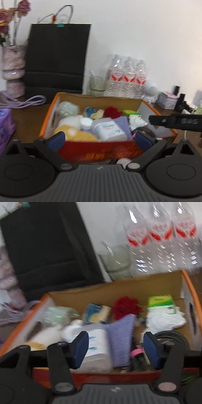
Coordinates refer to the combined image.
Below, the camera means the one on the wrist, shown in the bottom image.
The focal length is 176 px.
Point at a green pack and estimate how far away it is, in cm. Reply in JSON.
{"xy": [159, 301], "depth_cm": 33.7}
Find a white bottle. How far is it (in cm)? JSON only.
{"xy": [97, 350], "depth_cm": 24.8}
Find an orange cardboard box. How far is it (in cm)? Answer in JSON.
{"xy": [194, 303], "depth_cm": 24.6}
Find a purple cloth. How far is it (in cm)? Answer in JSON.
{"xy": [121, 336], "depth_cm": 28.4}
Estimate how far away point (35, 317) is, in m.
0.362
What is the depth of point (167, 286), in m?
0.357
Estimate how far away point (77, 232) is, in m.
0.447
